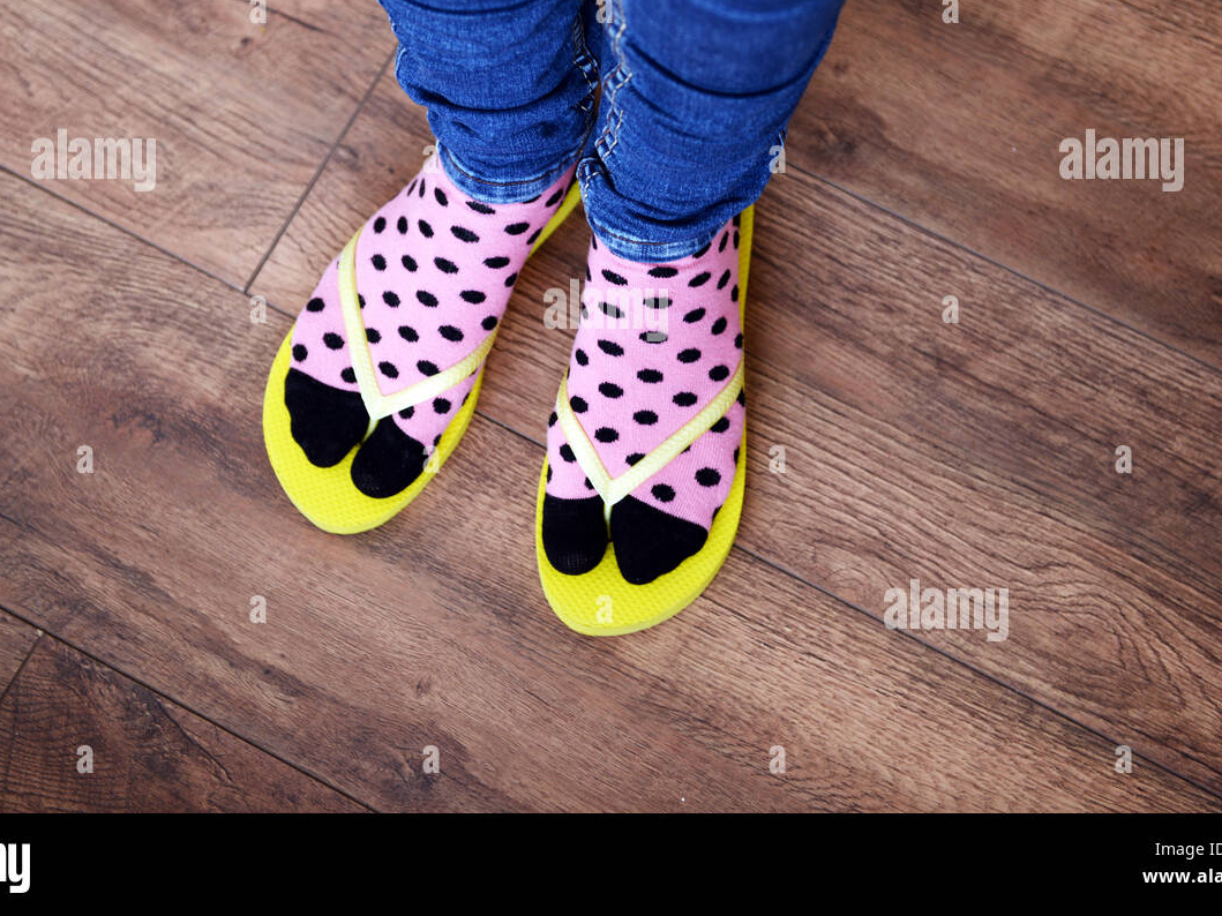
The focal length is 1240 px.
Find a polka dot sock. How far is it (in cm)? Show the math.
Pixel: (645, 405)
Endpoints: (621, 572), (739, 216)
Span in pixels = √((739 − 621)² + (572 − 216)²) = 375 px
True span ≈ 17.8 cm
Distance = focal length × true span ÷ span in pixels = 1240 × 17.8 ÷ 375 = 58.9 cm
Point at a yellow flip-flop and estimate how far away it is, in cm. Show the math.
Pixel: (605, 579)
Endpoints: (592, 632), (749, 207)
Span in pixels = √((749 − 592)² + (632 − 207)²) = 453 px
True span ≈ 21.8 cm
Distance = focal length × true span ÷ span in pixels = 1240 × 21.8 ÷ 453 = 59.7 cm
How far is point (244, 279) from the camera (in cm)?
64.7
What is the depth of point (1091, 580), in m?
0.616
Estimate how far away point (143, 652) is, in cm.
60.7
